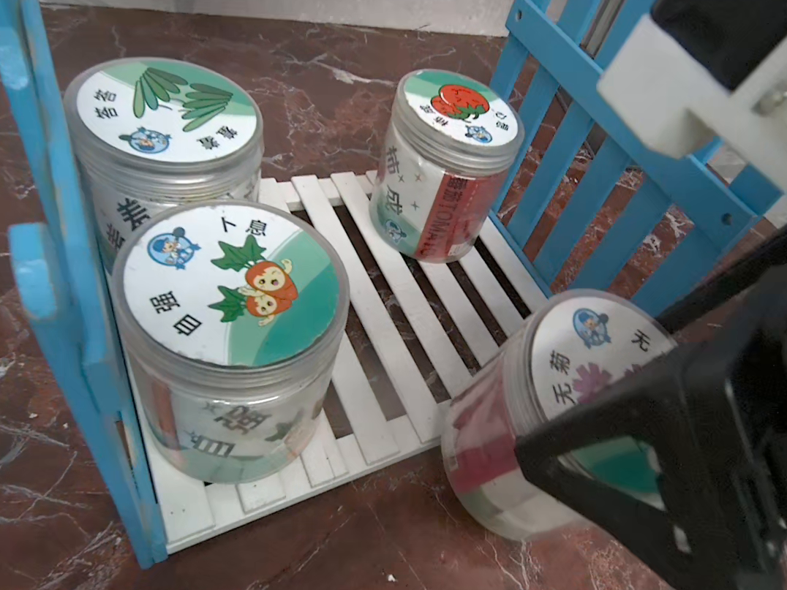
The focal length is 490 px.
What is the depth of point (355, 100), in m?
0.479
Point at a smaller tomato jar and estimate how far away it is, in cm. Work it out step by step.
Location: (455, 129)
Opposite edges: (384, 144), (500, 191)
Size in the image = √((500 − 384)² + (191 − 144)²) = 125 px
True size ≈ 7.9 cm
Distance = focal length × true size ÷ size in the image = 490 × 7.9 ÷ 125 = 31.0 cm
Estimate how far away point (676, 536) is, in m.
0.134
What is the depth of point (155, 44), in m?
0.440
